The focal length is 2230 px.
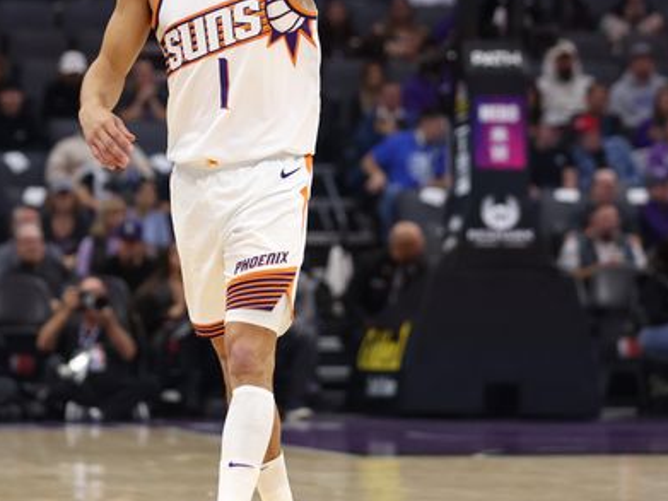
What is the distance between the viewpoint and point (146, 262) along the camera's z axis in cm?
1761

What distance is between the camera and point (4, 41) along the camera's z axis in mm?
20279

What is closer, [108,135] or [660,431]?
[108,135]

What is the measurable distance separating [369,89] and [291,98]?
509 inches

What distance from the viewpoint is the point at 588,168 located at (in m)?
19.6

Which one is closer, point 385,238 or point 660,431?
point 660,431

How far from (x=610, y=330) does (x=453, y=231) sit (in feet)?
6.59

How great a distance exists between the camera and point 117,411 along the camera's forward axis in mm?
16918

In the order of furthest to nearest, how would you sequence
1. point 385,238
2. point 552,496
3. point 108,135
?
1. point 385,238
2. point 552,496
3. point 108,135

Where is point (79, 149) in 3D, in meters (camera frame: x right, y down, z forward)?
(-2.11, -0.84, 18.52)

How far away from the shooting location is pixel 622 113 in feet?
67.4

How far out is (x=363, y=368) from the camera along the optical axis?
17126 mm

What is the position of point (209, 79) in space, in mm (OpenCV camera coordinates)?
(-385, -527, 6876)

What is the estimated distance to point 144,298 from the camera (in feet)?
57.3

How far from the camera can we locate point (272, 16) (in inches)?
271

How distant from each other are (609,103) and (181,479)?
10326 millimetres

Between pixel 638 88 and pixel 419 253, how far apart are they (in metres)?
4.24

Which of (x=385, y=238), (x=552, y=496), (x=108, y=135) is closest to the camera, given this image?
(x=108, y=135)

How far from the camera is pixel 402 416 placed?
1659 centimetres

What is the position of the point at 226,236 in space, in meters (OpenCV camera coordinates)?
(-0.33, -0.04, 6.82)

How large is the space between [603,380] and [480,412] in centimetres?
182

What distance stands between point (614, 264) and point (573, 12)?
441cm

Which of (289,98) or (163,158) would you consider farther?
(163,158)
